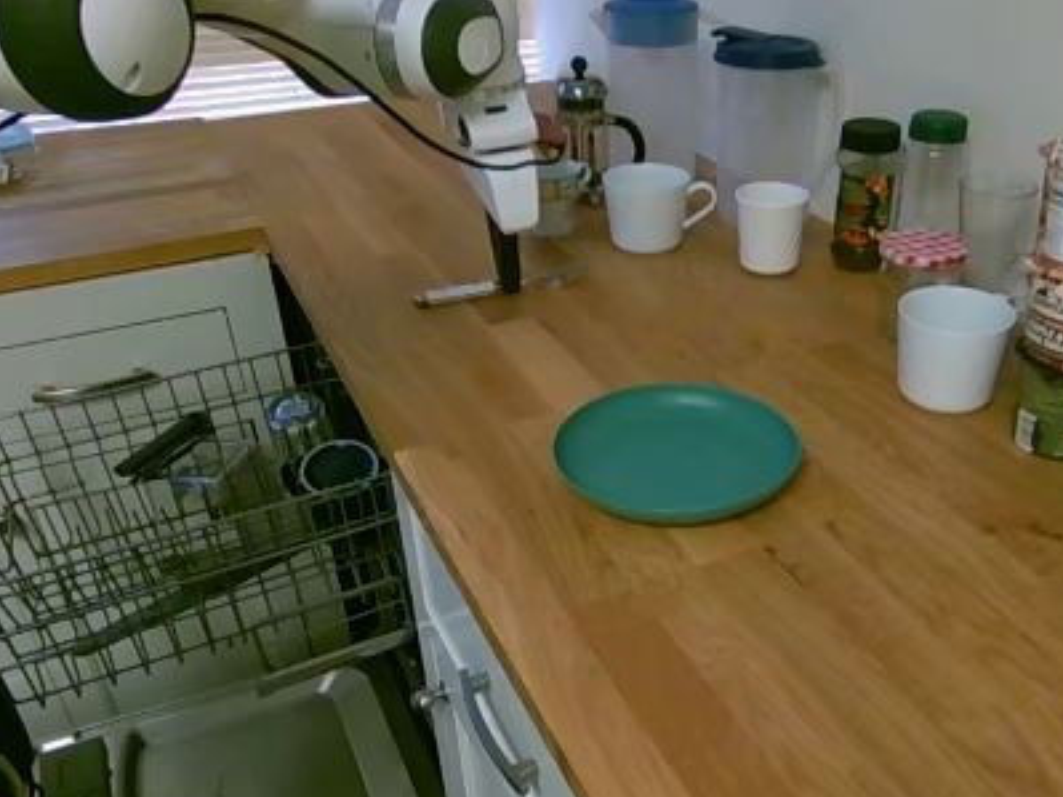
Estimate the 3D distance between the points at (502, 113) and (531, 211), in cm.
9.3
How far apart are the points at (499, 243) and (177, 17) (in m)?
0.530
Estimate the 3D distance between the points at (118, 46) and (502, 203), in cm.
47.3
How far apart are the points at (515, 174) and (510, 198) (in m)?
0.023
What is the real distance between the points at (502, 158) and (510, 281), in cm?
16.9
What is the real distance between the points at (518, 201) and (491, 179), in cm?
3.2
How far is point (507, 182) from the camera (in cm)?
96.8
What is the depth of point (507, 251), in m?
1.080
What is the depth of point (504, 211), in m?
0.979
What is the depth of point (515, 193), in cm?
97.4
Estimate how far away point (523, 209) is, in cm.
98.3
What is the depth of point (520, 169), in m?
0.968
